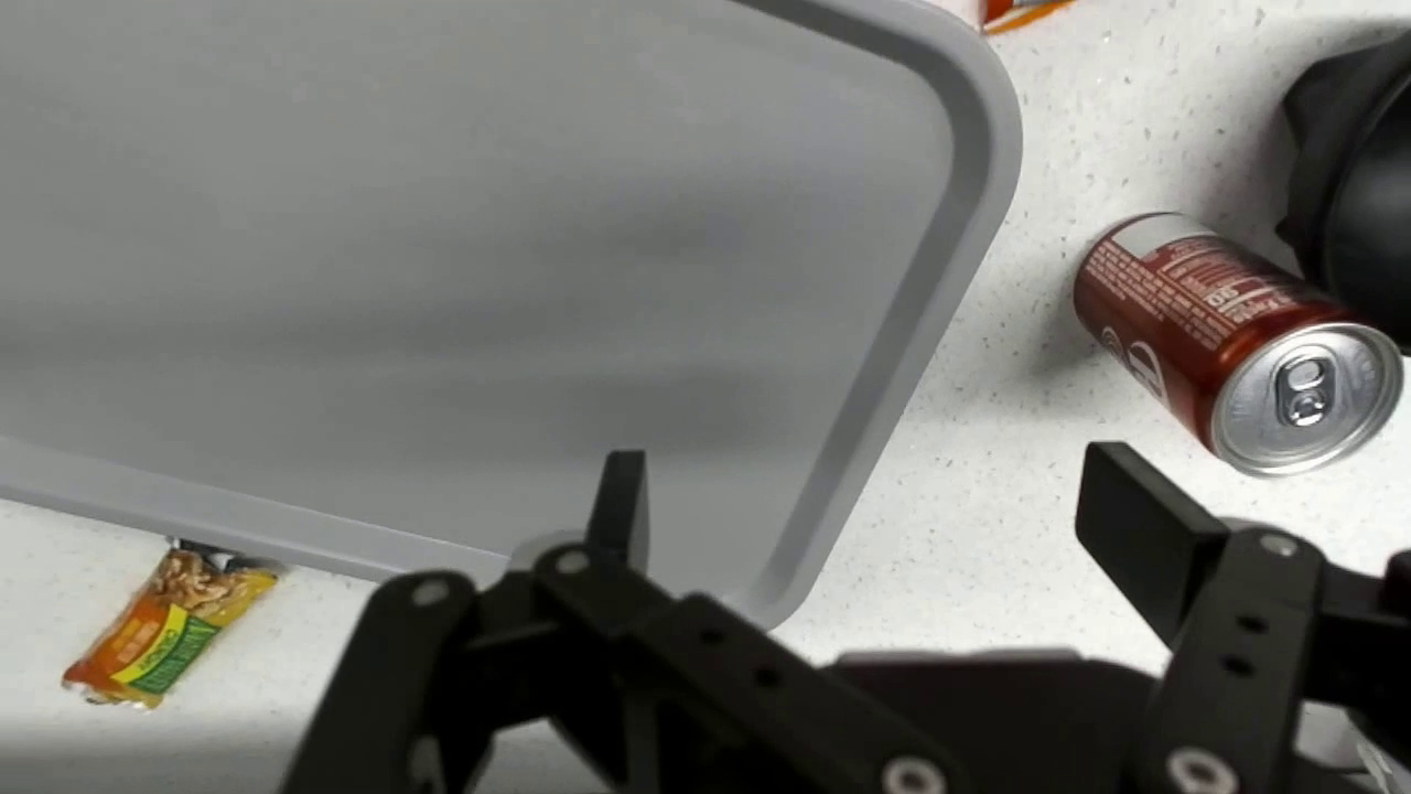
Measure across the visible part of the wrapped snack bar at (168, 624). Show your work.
True span ~ 4.0 cm
Edge pixels: (135, 596), (203, 653)
Span in the image = sqrt((203 - 135)**2 + (653 - 596)**2) = 89 px
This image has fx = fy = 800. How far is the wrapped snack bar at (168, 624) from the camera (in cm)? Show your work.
Depth = focal length * true span / span in the image = 800 * 4.0 / 89 = 36.0 cm
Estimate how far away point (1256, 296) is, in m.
0.245
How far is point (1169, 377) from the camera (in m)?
0.261
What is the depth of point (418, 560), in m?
0.381
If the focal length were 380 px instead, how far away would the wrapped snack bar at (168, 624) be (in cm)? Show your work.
Depth = focal length * true span / span in the image = 380 * 4.0 / 89 = 17.1 cm
